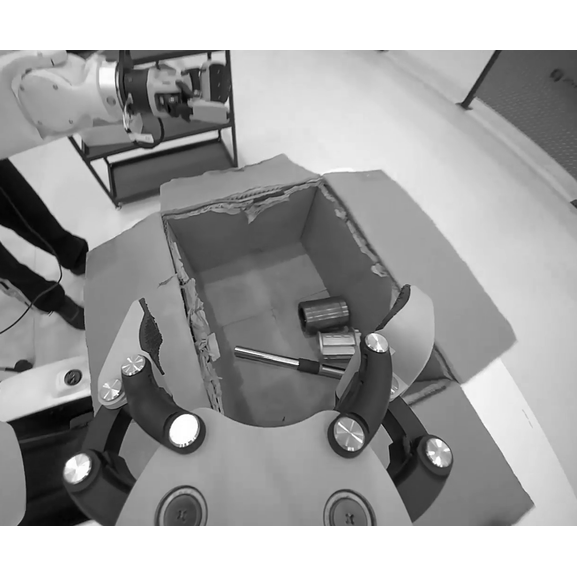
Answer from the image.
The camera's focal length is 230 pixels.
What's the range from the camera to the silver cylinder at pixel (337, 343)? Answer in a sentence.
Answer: From the viewpoint of this photo, the silver cylinder at pixel (337, 343) is 0.34 meters away.
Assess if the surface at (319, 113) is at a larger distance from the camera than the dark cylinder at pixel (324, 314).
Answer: yes
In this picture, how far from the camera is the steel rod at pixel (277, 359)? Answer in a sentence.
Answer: From the viewpoint of this photo, the steel rod at pixel (277, 359) is 0.35 meters away.
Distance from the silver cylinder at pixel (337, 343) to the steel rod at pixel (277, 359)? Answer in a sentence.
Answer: The distance of the steel rod at pixel (277, 359) from the silver cylinder at pixel (337, 343) is about 0.10 meters.
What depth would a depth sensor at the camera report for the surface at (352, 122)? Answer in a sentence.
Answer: The estimated depth of the surface at (352, 122) from the camera is 1.79 meters.
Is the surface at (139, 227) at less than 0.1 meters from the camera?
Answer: no
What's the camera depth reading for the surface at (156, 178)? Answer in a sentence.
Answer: Along the camera's viewing axis, the surface at (156, 178) is 1.33 meters out.
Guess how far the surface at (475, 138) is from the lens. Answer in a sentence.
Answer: In this image, the depth of the surface at (475, 138) is roughly 1.90 meters.
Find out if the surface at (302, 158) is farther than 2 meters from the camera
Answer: no
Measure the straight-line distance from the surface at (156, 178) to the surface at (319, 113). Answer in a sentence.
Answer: From the surface at (156, 178) to the surface at (319, 113) it is 1.41 meters.
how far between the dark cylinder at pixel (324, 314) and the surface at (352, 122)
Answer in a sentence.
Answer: Taking depth into account, the dark cylinder at pixel (324, 314) and the surface at (352, 122) are 2.06 meters apart.
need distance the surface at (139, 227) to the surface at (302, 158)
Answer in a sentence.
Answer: The 3D distance between the surface at (139, 227) and the surface at (302, 158) comes to 1.58 meters.
